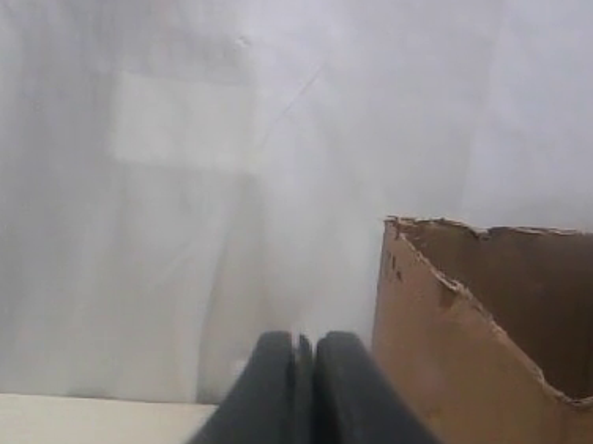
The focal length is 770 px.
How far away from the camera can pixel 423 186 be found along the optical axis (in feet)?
2.17

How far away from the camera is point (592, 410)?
0.31m

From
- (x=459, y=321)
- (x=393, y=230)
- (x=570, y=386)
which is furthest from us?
(x=570, y=386)

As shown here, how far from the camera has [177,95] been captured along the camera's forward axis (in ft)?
2.06

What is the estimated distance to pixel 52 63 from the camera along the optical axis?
615 mm

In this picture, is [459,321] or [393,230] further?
[393,230]

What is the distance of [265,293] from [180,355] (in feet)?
0.31

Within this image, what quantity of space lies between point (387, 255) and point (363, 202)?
0.10m

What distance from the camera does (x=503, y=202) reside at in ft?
2.19

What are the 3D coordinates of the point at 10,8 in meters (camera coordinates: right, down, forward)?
(-0.216, -0.162, 0.597)

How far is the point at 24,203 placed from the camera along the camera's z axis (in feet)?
2.11

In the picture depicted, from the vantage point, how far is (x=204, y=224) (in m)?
0.66

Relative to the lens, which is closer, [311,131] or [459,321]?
[459,321]

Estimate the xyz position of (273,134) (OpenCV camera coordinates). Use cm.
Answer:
(-1.9, -7.3, 64.2)

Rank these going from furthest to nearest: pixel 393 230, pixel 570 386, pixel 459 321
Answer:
pixel 570 386
pixel 393 230
pixel 459 321

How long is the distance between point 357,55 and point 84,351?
34.6 centimetres

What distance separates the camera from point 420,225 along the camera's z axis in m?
0.58

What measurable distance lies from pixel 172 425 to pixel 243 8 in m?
0.35

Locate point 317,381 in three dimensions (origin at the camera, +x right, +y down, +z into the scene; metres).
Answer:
(0.003, 0.022, 0.105)

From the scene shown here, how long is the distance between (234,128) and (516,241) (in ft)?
0.81

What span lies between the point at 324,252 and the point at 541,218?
0.19 metres

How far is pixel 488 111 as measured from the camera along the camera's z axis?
0.65 meters
